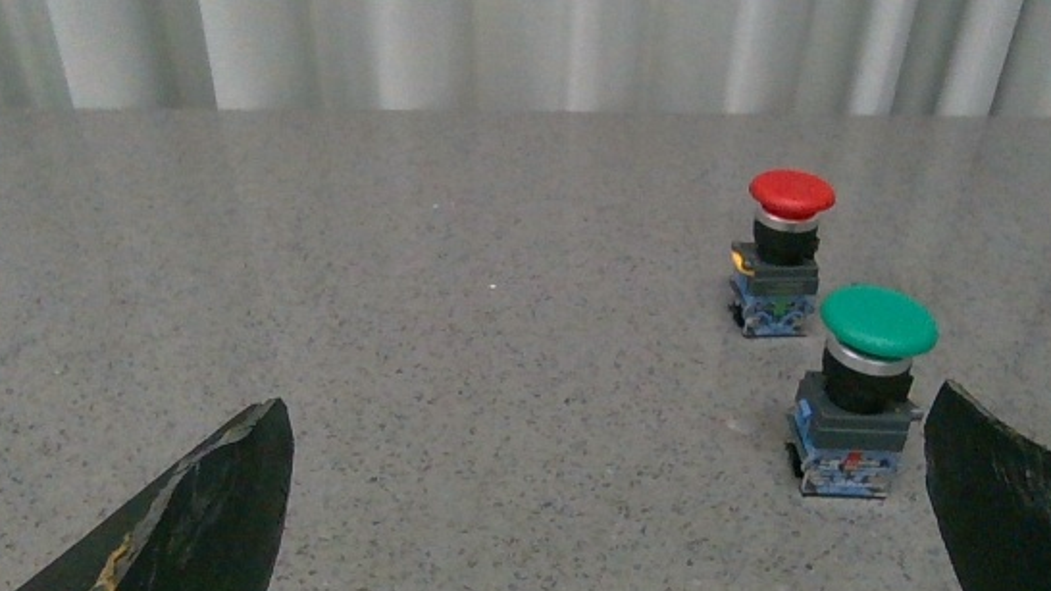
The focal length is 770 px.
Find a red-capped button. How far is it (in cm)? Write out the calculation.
Pixel: (788, 195)
Edge pixels: (753, 195), (834, 195)
Apparent size = 834 - 753 = 81 px
Actual size ≈ 3.6 cm
Depth = focal length × actual size / apparent size = 770 × 3.6 / 81 = 34.2 cm
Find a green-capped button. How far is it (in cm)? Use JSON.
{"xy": [882, 322], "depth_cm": 26.1}
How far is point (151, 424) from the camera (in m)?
0.316
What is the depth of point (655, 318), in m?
0.389
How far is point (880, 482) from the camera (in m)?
0.284
